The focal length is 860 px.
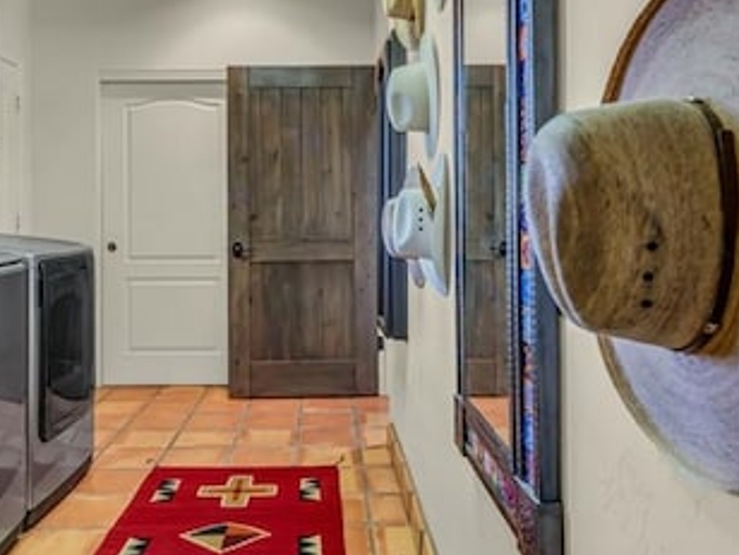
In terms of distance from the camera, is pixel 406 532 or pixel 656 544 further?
pixel 406 532

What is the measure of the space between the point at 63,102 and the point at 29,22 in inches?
20.5

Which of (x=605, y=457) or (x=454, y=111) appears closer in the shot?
(x=605, y=457)

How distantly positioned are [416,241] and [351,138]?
293cm

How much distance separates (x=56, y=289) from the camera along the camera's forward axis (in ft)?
10.2

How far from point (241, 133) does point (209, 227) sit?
690 mm

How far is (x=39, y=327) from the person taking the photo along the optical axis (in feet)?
9.64

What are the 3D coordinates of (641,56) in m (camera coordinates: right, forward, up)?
(0.24, 0.77, 0.20)

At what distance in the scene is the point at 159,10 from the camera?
520 cm

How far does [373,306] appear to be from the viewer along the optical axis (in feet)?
16.8

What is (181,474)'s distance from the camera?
11.7ft

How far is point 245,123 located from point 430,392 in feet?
9.54

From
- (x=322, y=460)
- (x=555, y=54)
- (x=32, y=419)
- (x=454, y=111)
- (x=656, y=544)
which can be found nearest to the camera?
(x=656, y=544)

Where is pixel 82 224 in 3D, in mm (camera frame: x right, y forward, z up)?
(-1799, 5268, 332)

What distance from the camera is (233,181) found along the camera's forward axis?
5.04 m

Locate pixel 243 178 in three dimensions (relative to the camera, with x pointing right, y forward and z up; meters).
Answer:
(-0.75, 5.04, 0.59)

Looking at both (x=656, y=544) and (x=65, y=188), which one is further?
(x=65, y=188)

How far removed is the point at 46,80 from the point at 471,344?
4.32 m

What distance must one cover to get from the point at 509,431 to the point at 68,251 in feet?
7.98

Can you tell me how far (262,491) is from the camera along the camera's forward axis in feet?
11.0

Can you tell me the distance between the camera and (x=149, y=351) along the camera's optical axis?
541 cm

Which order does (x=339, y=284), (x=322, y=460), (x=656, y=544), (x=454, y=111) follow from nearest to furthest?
(x=656, y=544), (x=454, y=111), (x=322, y=460), (x=339, y=284)

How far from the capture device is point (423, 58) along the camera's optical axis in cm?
246
